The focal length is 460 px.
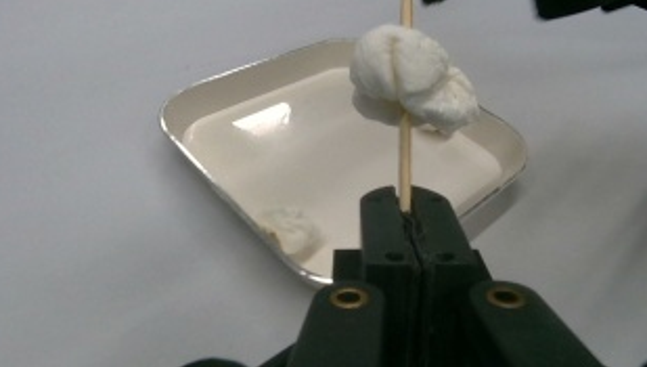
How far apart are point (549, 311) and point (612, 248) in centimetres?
18.4

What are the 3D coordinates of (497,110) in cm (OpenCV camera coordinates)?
(11.4, -4.8, 29.2)

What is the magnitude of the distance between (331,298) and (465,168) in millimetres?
190

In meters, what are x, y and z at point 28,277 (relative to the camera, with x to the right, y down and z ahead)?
(-0.113, 0.036, 0.180)

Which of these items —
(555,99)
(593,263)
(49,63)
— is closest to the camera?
(593,263)

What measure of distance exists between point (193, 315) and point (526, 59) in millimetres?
305

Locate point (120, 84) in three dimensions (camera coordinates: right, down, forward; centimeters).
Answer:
(-11.8, -5.7, 27.6)

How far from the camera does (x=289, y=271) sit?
0.190 metres

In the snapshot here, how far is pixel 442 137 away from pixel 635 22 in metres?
0.308

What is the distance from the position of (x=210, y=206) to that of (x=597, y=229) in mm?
192

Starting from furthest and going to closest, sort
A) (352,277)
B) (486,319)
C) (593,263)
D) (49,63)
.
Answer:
1. (49,63)
2. (593,263)
3. (352,277)
4. (486,319)

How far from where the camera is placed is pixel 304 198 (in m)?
0.219

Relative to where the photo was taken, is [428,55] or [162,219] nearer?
[428,55]

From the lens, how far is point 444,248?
81 millimetres

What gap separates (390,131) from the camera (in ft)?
0.858

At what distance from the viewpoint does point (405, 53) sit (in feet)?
0.347

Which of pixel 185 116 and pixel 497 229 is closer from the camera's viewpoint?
pixel 497 229

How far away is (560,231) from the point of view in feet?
0.714

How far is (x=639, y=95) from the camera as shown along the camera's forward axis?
321mm

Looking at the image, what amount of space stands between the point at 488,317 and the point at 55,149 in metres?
0.232

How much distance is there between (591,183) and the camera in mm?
246

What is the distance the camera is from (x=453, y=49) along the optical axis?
0.347 m

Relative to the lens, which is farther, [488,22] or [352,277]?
[488,22]
